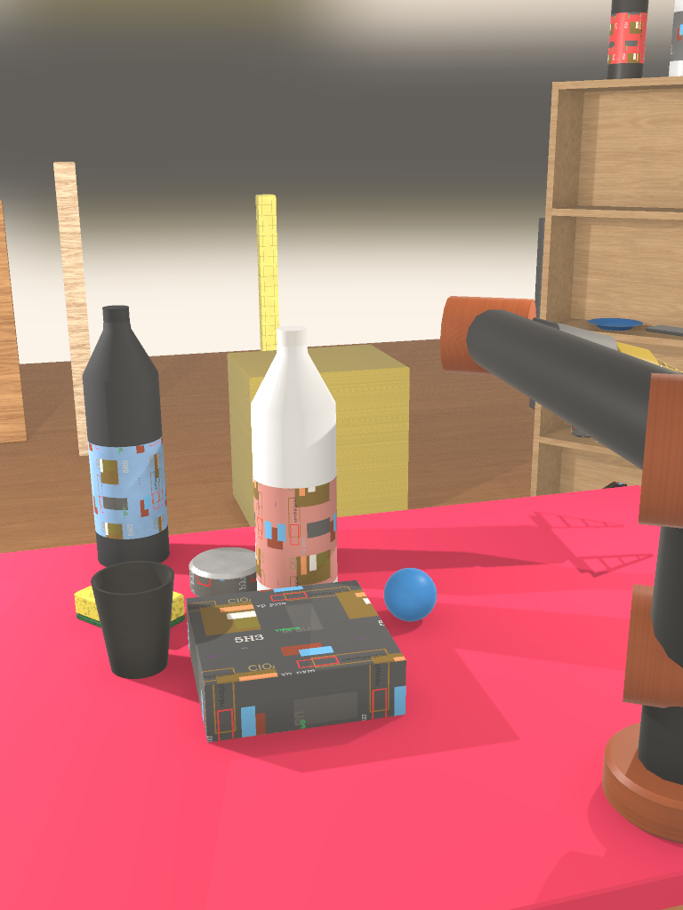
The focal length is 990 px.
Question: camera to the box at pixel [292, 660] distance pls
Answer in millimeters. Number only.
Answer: 863

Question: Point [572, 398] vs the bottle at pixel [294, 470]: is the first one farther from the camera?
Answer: no

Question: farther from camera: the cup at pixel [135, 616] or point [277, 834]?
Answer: cup at pixel [135, 616]

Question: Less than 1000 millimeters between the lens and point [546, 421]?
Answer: no

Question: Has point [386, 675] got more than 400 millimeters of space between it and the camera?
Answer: yes

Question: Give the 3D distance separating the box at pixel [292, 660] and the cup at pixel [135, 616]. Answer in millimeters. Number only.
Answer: 160

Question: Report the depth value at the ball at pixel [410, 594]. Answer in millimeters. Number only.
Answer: 1025

